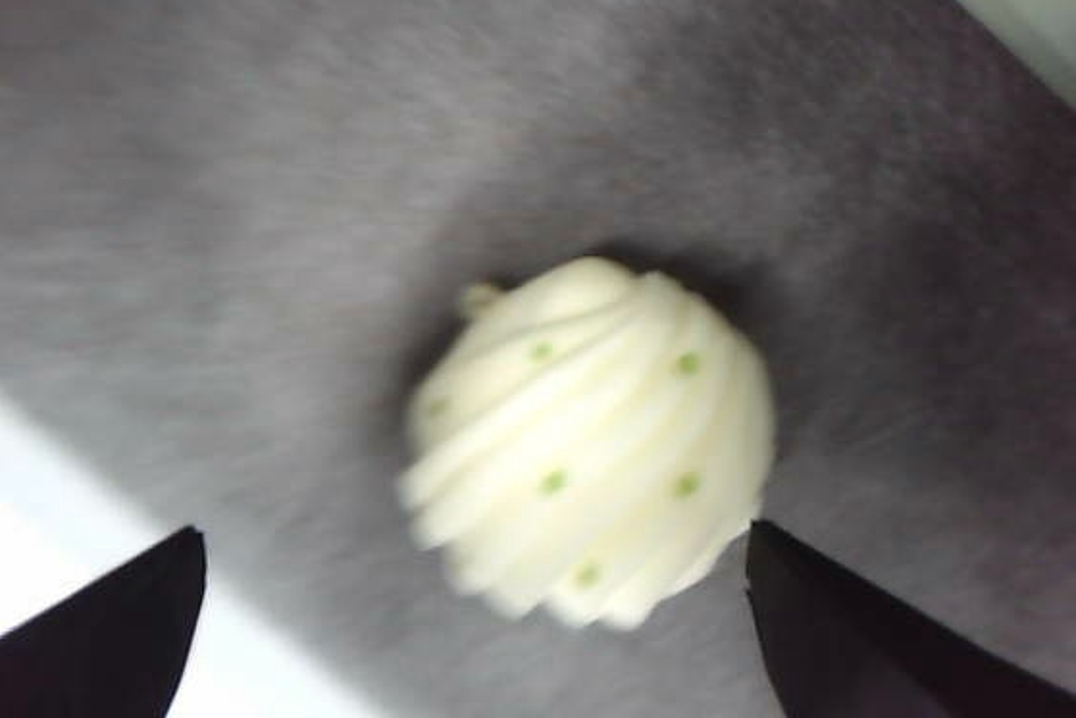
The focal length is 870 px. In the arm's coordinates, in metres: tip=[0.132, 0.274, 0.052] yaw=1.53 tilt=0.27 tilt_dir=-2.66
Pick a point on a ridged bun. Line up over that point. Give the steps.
Ridged bun: at (593, 441)
Going straight down, the gripper lands at: (484, 548)
Offset right in the picture ≈ 0.015 m
Offset up in the picture ≈ 0.017 m
Picture right, in the arm's axes = (cos(yaw), sin(yaw)) = (cos(1.53), sin(1.53)) = (0.041, 0.999)
Picture up, in the arm's axes = (-sin(yaw), cos(yaw)) = (-0.999, 0.041)
Move = offset right × picture right + offset up × picture up = 0.015 × (0.041, 0.999) + 0.017 × (-0.999, 0.041) = (-0.016, 0.016) m
Goal = tip + move = (0.132, 0.274) + (-0.016, 0.016) = (0.116, 0.290) m
Distance to move = √((-0.016)² + 0.016²) = 0.023 m
Lined up already (within 0.02 m)? 0.023 ≥ 0.02, so no
